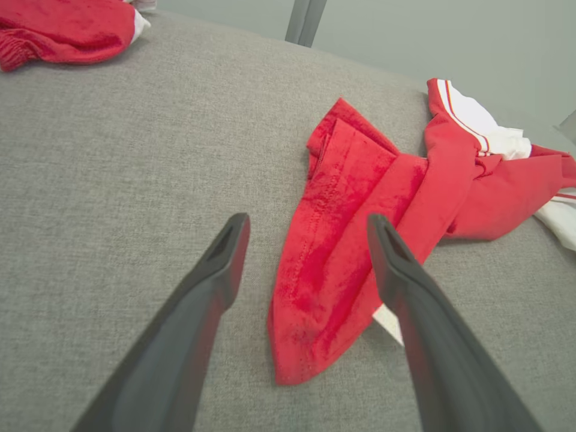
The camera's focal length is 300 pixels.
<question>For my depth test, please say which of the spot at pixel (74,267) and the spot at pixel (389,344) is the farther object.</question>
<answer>spot at pixel (389,344)</answer>
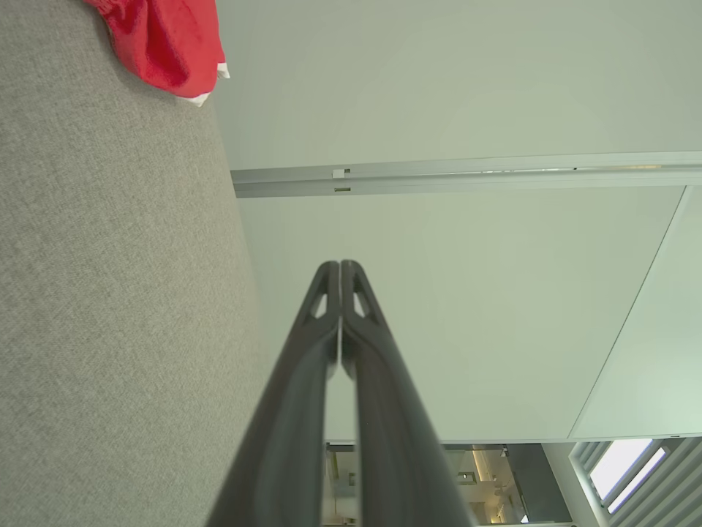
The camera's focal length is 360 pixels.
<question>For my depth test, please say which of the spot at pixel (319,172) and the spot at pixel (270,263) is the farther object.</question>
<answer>spot at pixel (270,263)</answer>
